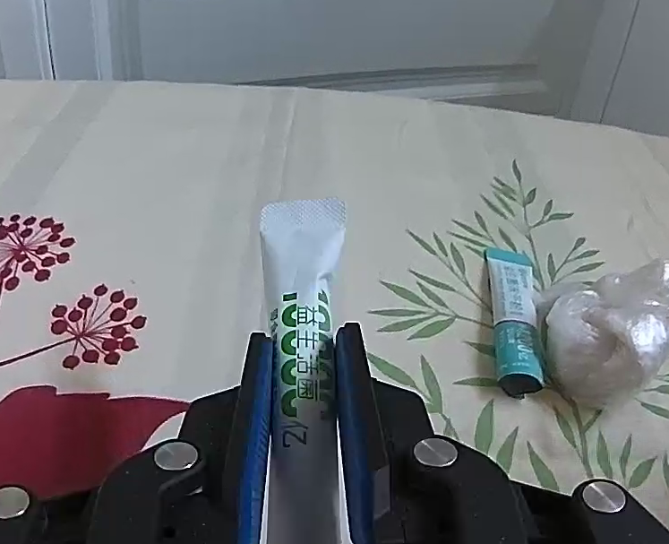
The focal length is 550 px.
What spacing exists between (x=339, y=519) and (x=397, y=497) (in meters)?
0.038

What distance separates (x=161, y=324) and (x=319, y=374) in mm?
114

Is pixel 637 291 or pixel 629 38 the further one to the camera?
pixel 629 38

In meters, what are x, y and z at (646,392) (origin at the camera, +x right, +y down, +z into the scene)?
(0.138, 0.056, 0.212)

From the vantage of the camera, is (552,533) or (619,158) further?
(619,158)

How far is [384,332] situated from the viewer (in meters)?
0.224

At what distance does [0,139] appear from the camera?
297 mm

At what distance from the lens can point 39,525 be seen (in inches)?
2.50

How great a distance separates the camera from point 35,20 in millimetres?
440

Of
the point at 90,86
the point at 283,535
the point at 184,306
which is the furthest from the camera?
the point at 90,86

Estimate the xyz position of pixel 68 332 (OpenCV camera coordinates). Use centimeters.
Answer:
(-10.7, 2.7, 20.3)

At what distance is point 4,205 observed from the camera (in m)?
0.253

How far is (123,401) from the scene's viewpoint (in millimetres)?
185

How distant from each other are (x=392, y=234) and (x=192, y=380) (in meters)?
0.124

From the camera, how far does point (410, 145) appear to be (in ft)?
1.102

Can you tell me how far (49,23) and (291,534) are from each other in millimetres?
544

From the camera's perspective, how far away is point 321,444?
4.48 inches

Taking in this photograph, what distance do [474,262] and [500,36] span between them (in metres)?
0.580

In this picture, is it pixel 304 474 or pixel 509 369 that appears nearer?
pixel 304 474

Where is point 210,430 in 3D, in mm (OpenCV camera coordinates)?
(-21, 27, 89)

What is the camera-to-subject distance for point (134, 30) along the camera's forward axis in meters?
0.509

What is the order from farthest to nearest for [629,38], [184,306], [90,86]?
[629,38]
[90,86]
[184,306]

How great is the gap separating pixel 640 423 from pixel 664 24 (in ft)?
2.388
